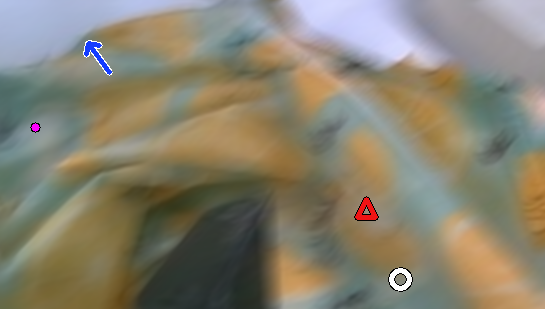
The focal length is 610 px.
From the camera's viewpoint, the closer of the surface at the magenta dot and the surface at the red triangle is the surface at the red triangle.
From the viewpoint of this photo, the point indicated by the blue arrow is two hundred sixty-two millimetres away.
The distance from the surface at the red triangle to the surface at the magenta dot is one hundred thirty-five millimetres.
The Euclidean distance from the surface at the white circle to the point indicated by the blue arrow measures one hundred fifty-three millimetres.
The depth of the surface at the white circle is two hundred one millimetres.
